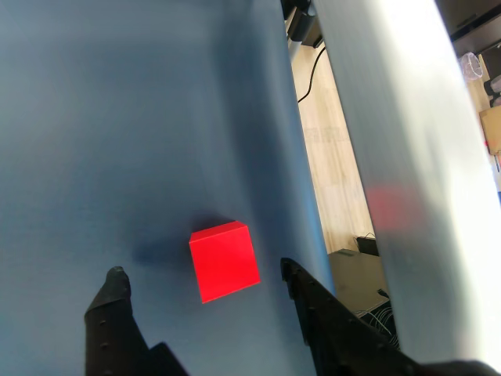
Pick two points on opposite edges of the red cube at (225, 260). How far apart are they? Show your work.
Real size ≈ 3.8 cm
Opposite edges: (195, 268), (254, 253)
Size in the image = sqrt((254 - 195)^2 + (268 - 253)^2) = 61 px
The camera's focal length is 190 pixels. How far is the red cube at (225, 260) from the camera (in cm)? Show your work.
Distance from the camera = focal length * real size / size in the image = 190 * 3.8 / 61 = 11.8 cm
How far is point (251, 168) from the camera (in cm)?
17.0
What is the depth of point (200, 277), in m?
0.118
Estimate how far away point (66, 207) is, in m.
0.133
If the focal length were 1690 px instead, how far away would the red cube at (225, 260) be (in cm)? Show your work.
Distance from the camera = focal length * real size / size in the image = 1690 * 3.8 / 61 = 105.3 cm
